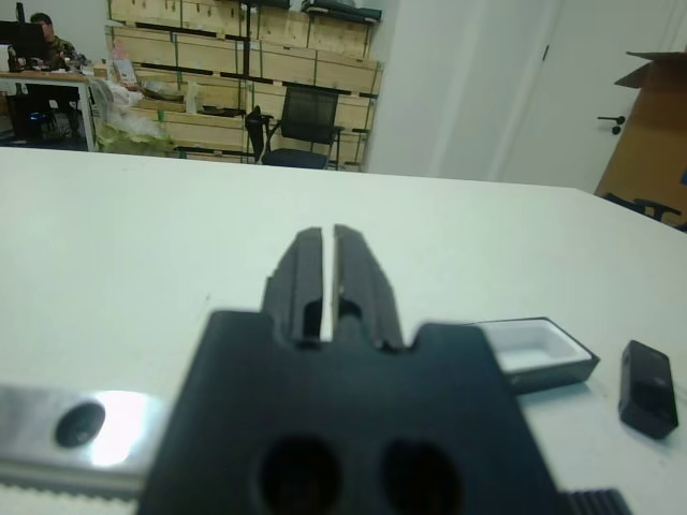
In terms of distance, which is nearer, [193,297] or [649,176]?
[193,297]

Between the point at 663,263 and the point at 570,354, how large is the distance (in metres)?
0.426

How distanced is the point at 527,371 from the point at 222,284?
0.220 m

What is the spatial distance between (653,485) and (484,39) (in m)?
3.017

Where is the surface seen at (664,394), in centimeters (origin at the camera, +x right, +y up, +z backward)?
(21.0, -8.3, -18.6)

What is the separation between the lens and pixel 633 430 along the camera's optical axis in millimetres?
175

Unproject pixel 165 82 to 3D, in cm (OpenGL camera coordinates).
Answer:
(-124.4, 138.7, -247.0)

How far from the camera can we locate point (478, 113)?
8.427 feet

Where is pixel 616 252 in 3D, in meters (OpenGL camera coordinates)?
(0.434, 0.010, -0.465)

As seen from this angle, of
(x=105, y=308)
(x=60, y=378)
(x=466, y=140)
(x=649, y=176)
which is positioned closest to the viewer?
(x=60, y=378)

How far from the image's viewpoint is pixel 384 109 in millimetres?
2616

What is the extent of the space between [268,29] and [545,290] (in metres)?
3.227

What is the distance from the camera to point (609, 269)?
0.397 m

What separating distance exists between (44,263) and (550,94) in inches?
117.17

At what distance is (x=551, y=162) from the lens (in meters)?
2.228

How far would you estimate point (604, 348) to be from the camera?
9.62 inches

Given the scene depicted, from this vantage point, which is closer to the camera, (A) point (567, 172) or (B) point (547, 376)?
(B) point (547, 376)

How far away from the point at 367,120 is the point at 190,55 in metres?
1.529

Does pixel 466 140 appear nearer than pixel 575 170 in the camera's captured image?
No

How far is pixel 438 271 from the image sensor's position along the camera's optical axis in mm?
331

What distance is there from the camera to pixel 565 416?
7.08 inches

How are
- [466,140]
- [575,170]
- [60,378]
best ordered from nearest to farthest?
[60,378] < [575,170] < [466,140]

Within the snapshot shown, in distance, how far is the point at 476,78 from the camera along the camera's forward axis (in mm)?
2467
